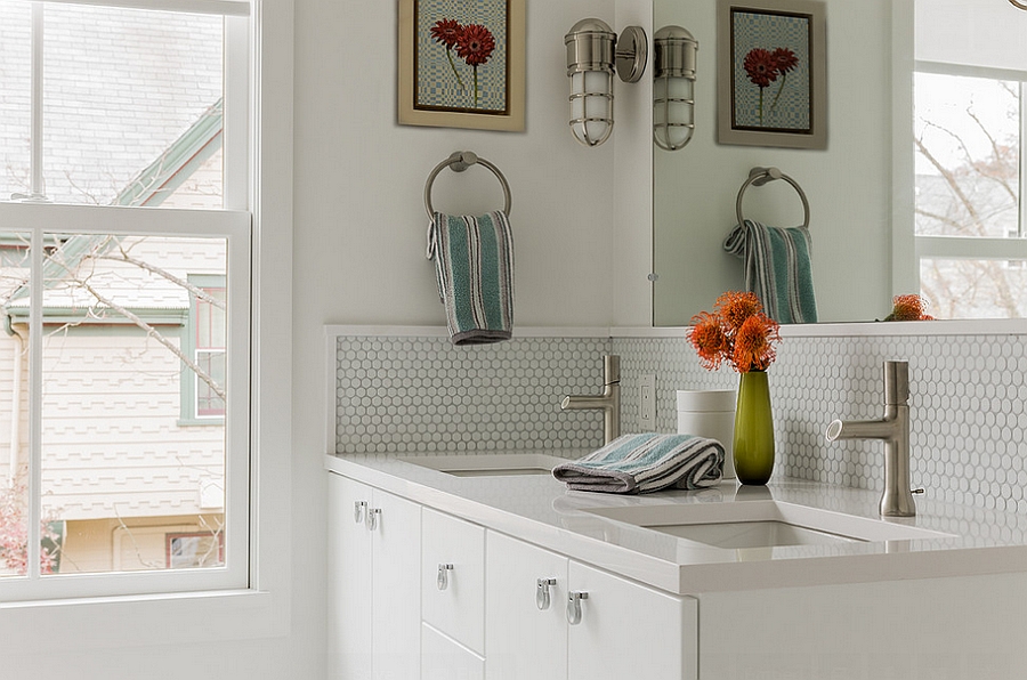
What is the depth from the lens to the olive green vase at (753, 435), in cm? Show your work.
Opposite edges: (753, 370), (753, 486)
True size parallel to the image plane ≈ 19.0 cm
Size in the image = 486 − 370 = 116 px
Focal length ≈ 1160 px
Distance from the camera = focal length × true size ÷ size in the image = 1160 × 19.0 ÷ 116 = 190.0 cm
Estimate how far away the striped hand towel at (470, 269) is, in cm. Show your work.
Opposite edges: (469, 215), (472, 344)
True size parallel to the image plane ≈ 28.0 cm
Size in the image = √((472 − 469)² + (344 − 215)²) = 129 px
Distance from the camera = focal length × true size ÷ size in the image = 1160 × 28.0 ÷ 129 = 251.8 cm
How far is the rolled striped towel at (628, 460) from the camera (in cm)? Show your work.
Opposite edges: (554, 466), (724, 465)
True size parallel to the image plane ≈ 26.9 cm
Size in the image = √((724 − 554)² + (466 − 465)²) = 170 px
Distance from the camera = focal length × true size ÷ size in the image = 1160 × 26.9 ÷ 170 = 183.6 cm
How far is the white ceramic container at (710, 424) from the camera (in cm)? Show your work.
Opposite edges: (725, 390), (725, 478)
True size parallel to the image plane ≈ 15.7 cm
Size in the image = 478 − 390 = 88 px
Distance from the camera = focal length × true size ÷ size in the image = 1160 × 15.7 ÷ 88 = 207.0 cm
